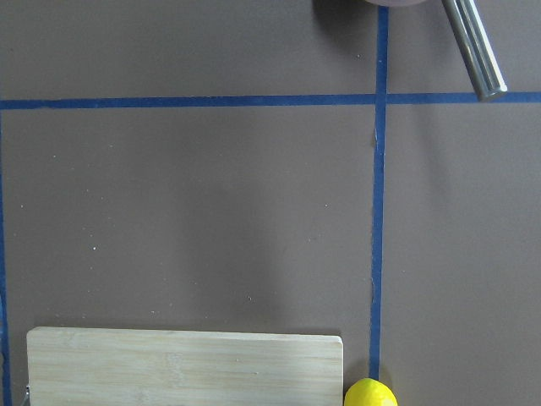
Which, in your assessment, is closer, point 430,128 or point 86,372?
point 430,128

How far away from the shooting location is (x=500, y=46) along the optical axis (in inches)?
14.59

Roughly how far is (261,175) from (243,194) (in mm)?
27

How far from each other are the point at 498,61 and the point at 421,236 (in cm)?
18.2

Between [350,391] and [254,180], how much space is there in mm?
229

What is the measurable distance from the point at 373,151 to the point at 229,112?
149mm

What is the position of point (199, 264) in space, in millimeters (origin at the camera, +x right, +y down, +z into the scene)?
(-75, 66, 410)

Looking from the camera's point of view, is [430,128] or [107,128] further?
[107,128]

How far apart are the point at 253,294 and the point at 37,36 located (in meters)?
0.351

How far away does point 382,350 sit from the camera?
399mm

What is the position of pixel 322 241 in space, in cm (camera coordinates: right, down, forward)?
(5.2, 4.0, 39.7)

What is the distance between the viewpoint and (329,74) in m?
0.385

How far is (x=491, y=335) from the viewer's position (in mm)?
390

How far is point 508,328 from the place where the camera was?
1.272 feet

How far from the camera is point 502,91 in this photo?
0.259 metres

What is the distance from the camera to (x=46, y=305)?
42.7 cm

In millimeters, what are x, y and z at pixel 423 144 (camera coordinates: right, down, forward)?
(149, -56, 382)

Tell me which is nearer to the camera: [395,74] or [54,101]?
[395,74]

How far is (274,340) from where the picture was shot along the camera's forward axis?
39.5 cm

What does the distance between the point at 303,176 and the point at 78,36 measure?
0.900 ft

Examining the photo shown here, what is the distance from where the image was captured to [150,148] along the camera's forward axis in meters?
0.406
